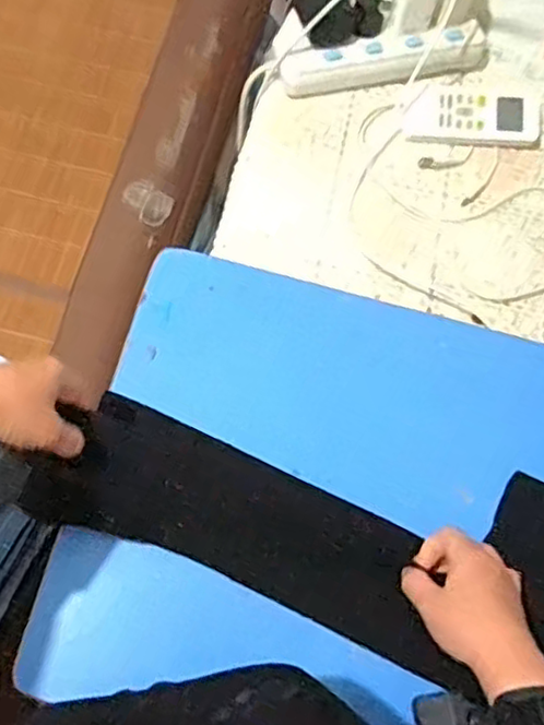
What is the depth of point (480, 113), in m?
0.703
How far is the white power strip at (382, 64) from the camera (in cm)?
72.4
